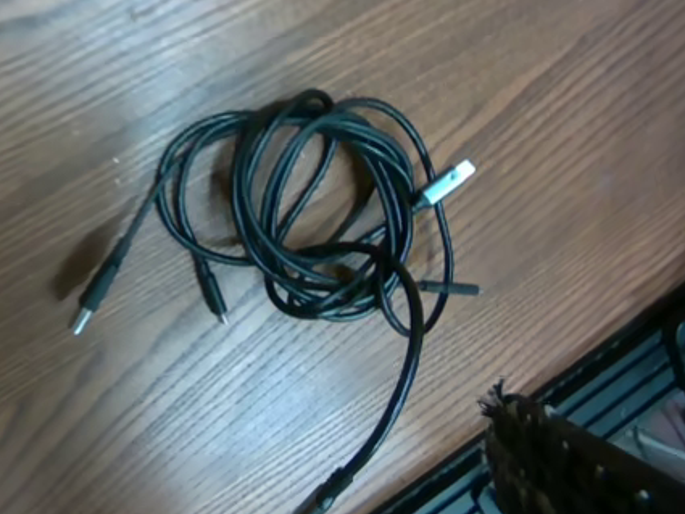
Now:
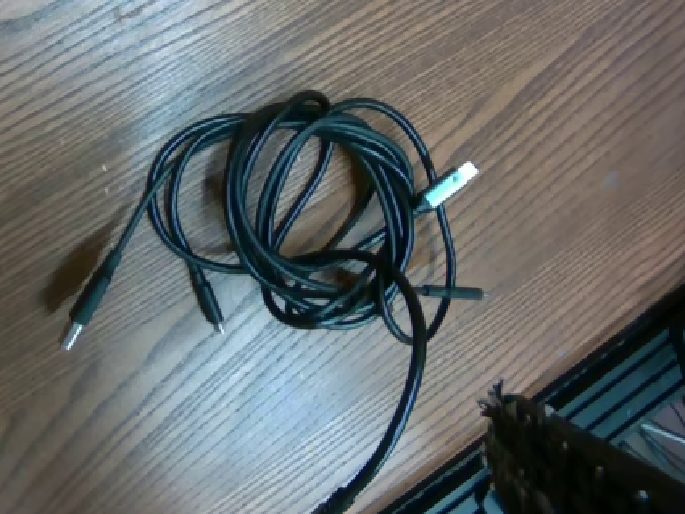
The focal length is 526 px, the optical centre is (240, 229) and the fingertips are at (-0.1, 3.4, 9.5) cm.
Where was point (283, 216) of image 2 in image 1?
[286, 211]
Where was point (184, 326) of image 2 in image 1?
[188, 316]
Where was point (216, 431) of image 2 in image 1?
[217, 421]
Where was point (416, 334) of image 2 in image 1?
[414, 326]
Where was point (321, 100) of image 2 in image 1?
[325, 99]
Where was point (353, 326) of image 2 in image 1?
[353, 318]
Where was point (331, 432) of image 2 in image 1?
[330, 426]
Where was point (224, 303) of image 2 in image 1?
[228, 295]
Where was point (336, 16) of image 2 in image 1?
[339, 20]
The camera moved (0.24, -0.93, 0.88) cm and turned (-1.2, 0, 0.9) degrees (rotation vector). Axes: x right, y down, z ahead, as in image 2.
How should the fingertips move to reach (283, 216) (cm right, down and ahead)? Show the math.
Same point in image 1: (286, 211)
Lens distortion: small
Corrected for the turn = (286, 211) rotated by (1.2, 0, -0.9) degrees = (286, 199)
Shift in y = 199 - 216 = -17 px
Pixels from centre = 199 - 229 = -30 px
Depth = (focal length * move down - pixels from centre * move ahead) / shift = (526 * (-0.93) - (-30) * 0.88) / (-17) = (-489.18 - (-26.4)) / (-17) = -462.78 / (-17) = 27.2 cm
Right of the camera = (x - centre x) * depth / focal length = (283 - 240) * 27.2 / 526 = 2.2 cm
Down from the camera = (y - centre y) * depth / focal length = (216 - 229) * 27.2 / 526 = -0.7 cm
From the fingertips = (right, down, depth) - fingertips = (2.2, -0.7, 27.2) - (-0.1, 3.4, 9.5) = (2.3, -4.1, 17.7) cm
Would the fingertips close on that exact spot? no
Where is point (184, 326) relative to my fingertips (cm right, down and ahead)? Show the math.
Same point in image 1: (188, 316)
Lens distortion: small
Corrected for the turn = (188, 316) rotated by (1.2, 0, -0.9) degrees = (189, 306)
Shift in y = 306 - 326 = -20 px
Pixels from centre = 306 - 229 = 77 px
Depth = (focal length * move down - pixels from centre * move ahead) / shift = (526 * (-0.93) - 77 * 0.88) / (-20) = (-489.18 - 67.76) / (-20) = -556.94 / (-20) = 27.8 cm
Right of the camera = (x - centre x) * depth / focal length = (184 - 240) * 27.8 / 526 = -3.0 cm
Down from the camera = (y - centre y) * depth / focal length = (326 - 229) * 27.8 / 526 = 5.1 cm
From the fingertips = (right, down, depth) - fingertips = (-3.0, 5.1, 27.8) - (-0.1, 3.4, 9.5) = (-2.9, 1.7, 18.3) cm
Would the fingertips close on that exact spot? no
